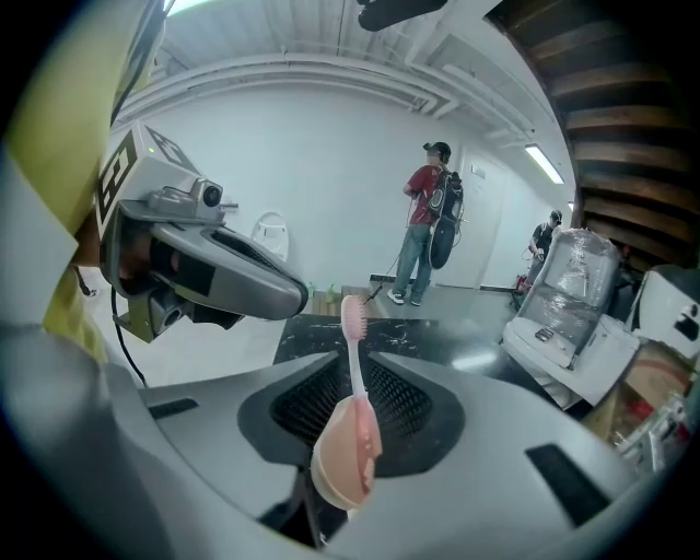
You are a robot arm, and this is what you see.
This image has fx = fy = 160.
Q: Which one is more distant from the lens: the spot at (440, 336) or the spot at (280, 201)?
A: The spot at (280, 201)
Q: Need the closer of the spot at (465, 283) and the spot at (488, 317) to the camera.
A: The spot at (488, 317)
Q: The spot at (312, 233) is less than 0.8 m from camera, true?
A: Nope
Q: how far the spot at (370, 240) from the spot at (450, 306)
A: 1.32 m
